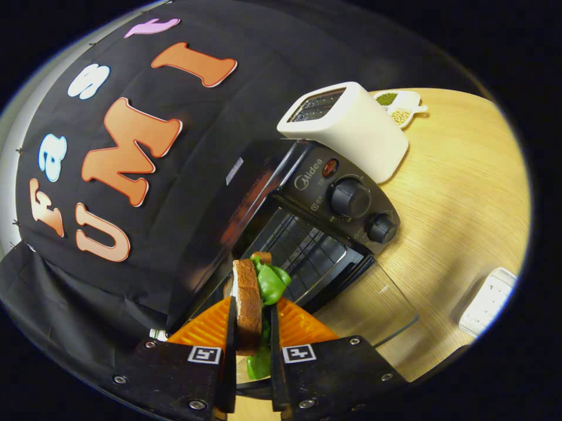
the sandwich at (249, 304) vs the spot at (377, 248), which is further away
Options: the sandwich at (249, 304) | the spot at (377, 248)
the spot at (377, 248)
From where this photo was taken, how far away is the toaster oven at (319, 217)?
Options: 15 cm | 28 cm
15 cm
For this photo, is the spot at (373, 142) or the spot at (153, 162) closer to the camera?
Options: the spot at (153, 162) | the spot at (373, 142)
the spot at (373, 142)
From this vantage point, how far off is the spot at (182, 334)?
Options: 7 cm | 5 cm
7 cm
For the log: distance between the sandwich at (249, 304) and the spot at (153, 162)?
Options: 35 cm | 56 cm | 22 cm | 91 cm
56 cm
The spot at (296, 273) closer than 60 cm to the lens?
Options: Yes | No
Yes
